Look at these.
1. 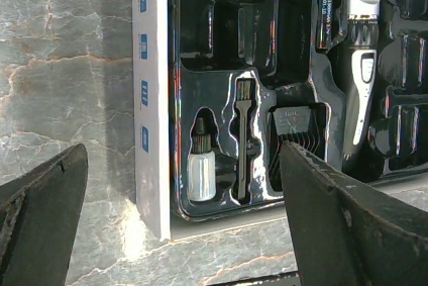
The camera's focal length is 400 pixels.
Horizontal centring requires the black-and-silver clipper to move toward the left.
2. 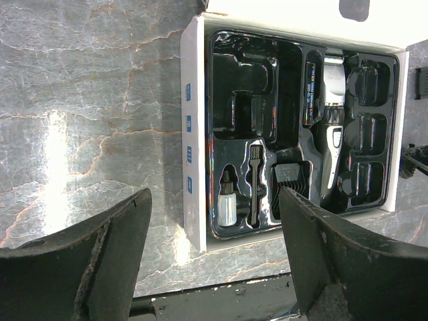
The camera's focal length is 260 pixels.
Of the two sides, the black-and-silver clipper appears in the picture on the right.
